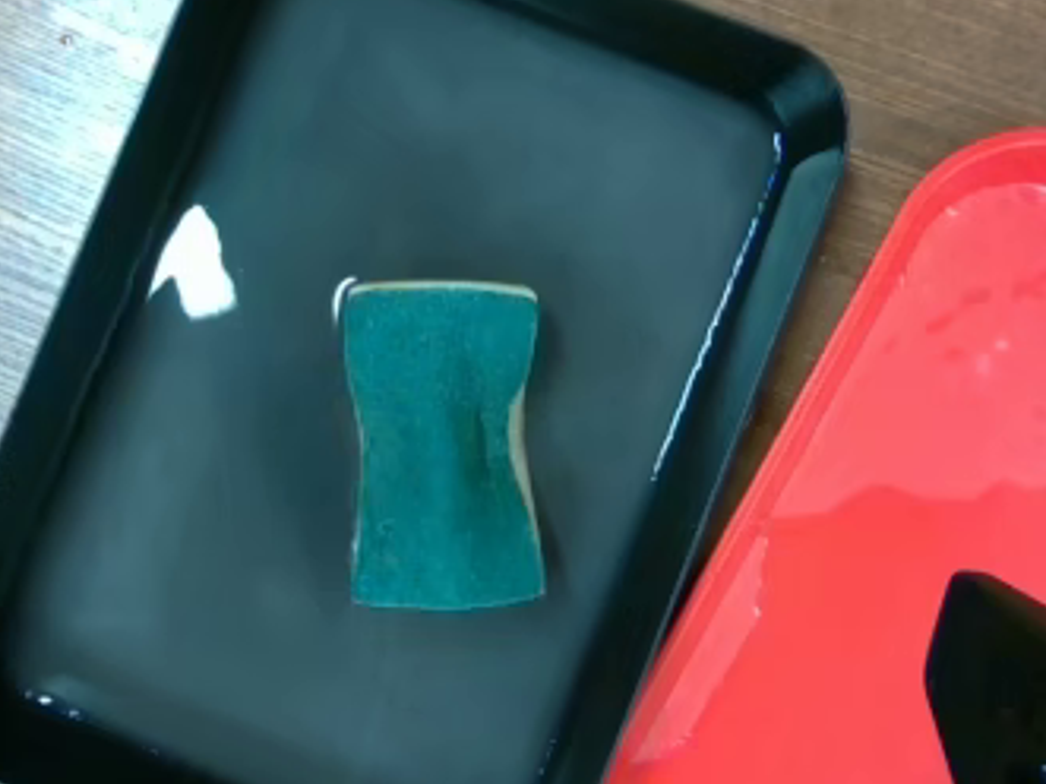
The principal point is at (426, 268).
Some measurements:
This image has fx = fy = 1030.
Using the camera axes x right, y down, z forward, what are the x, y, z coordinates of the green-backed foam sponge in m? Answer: (0.005, 0.018, 0.285)
